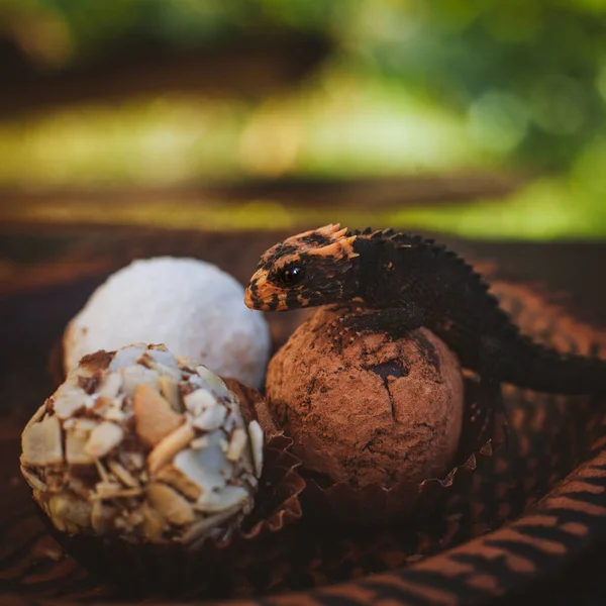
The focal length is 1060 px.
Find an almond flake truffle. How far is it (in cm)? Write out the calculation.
Location: (143, 449)
Edge pixels: (22, 435), (261, 464)
Span in the image = √((261 - 22)² + (464 - 435)²) = 241 px
True span ≈ 3.6 cm
Distance = focal length · true span / span in the image = 1060 · 3.6 / 241 = 15.8 cm
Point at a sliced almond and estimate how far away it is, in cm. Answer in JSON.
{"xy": [154, 416], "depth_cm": 15.8}
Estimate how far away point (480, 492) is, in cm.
19.2
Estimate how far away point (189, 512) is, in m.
0.156
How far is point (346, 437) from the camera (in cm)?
17.6
